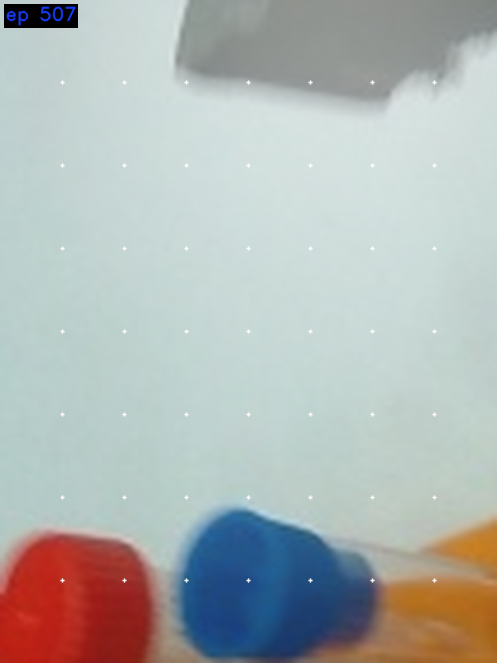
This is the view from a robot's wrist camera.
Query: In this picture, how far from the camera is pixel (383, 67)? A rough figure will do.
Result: 4 inches
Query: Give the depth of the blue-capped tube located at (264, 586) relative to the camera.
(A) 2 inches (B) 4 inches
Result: (B) 4 inches
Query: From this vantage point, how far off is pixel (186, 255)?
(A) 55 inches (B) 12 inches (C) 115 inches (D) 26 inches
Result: (B) 12 inches
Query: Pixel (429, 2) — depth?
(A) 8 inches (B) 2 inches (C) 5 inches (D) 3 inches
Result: (D) 3 inches
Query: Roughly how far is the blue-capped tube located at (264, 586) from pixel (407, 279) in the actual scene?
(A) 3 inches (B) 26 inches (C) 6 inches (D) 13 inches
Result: (C) 6 inches
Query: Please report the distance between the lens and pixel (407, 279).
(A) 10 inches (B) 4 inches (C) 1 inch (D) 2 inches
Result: (A) 10 inches
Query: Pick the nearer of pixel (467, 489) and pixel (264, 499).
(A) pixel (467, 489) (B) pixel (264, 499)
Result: (A) pixel (467, 489)
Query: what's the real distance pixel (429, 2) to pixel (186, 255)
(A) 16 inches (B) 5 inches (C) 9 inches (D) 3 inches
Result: (C) 9 inches
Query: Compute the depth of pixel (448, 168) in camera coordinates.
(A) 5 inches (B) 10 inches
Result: (B) 10 inches
